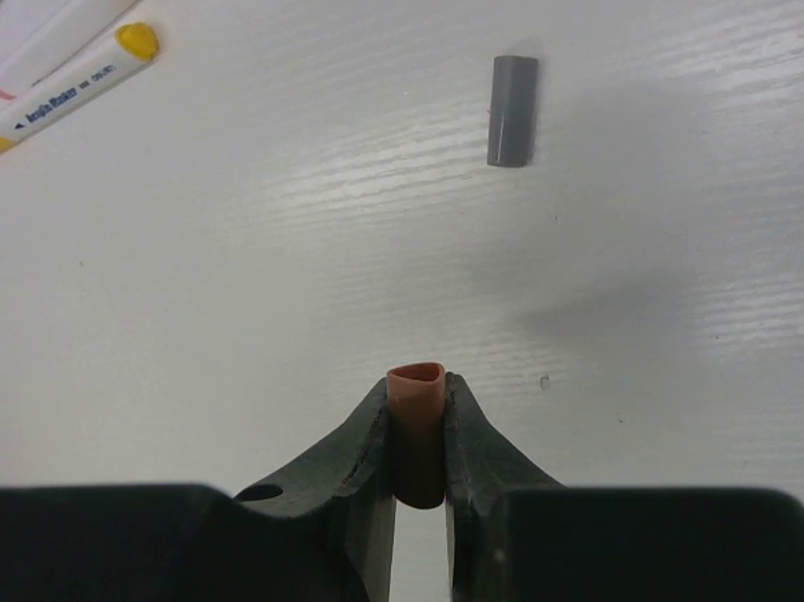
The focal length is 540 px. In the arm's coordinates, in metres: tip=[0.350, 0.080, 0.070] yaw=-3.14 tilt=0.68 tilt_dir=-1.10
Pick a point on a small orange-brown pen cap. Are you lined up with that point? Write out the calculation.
Small orange-brown pen cap: pixel (416, 427)
Spot straight below the gripper: (471, 339)
Error right in the image ≈ 0.011 m, after correcting for the viewing angle (in raw pixels, the point is left of the landing spot)
Error up in the image ≈ 0.004 m
Image right, in the arm's axes = (cos(yaw), sin(yaw)) = (cos(-3.14), sin(-3.14)) = (-1.000, -0.002)
Image up, in the arm's axes = (-sin(yaw), cos(yaw)) = (0.002, -1.000)
Move = error right × image right + error up × image up = 0.011 × (-1.000, -0.002) + 0.004 × (0.002, -1.000) = (-0.011, -0.004) m
Target = tip + move = (0.350, 0.080) + (-0.011, -0.004) = (0.339, 0.076) m
Length of the move = √((-0.011)² + (-0.004)²) = 0.012 m
Lined up (within 0.02 m)? 0.012 < 0.02, so yes
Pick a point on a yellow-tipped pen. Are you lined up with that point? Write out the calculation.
Yellow-tipped pen: pixel (83, 74)
Spot straight below the gripper: (471, 339)
Error right in the image ≈ -0.146 m
Error up in the image ≈ 0.093 m
Image right, in the arm's axes = (cos(yaw), sin(yaw)) = (cos(-3.14), sin(-3.14)) = (-1.000, -0.002)
Image up, in the arm's axes = (-sin(yaw), cos(yaw)) = (0.002, -1.000)
Move = error right × image right + error up × image up = -0.146 × (-1.000, -0.002) + 0.093 × (0.002, -1.000) = (0.146, -0.093) m
Target = tip + move = (0.350, 0.080) + (0.146, -0.093) = (0.496, -0.013) m
Length of the move = √(0.146² + (-0.093)²) = 0.173 m
Lined up (within 0.02 m)? 0.173 ≥ 0.02, so no
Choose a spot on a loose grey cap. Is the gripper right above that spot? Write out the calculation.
Loose grey cap: pixel (513, 111)
Spot straight below the gripper: (471, 339)
Error right in the image ≈ 0.016 m
Error up in the image ≈ 0.073 m
Image right, in the arm's axes = (cos(yaw), sin(yaw)) = (cos(-3.14), sin(-3.14)) = (-1.000, -0.002)
Image up, in the arm's axes = (-sin(yaw), cos(yaw)) = (0.002, -1.000)
Move = error right × image right + error up × image up = 0.016 × (-1.000, -0.002) + 0.073 × (0.002, -1.000) = (-0.016, -0.073) m
Target = tip + move = (0.350, 0.080) + (-0.016, -0.073) = (0.334, 0.007) m
Length of the move = √((-0.016)² + (-0.073)²) = 0.075 m
Lined up (within 0.02 m)? 0.075 ≥ 0.02, so no
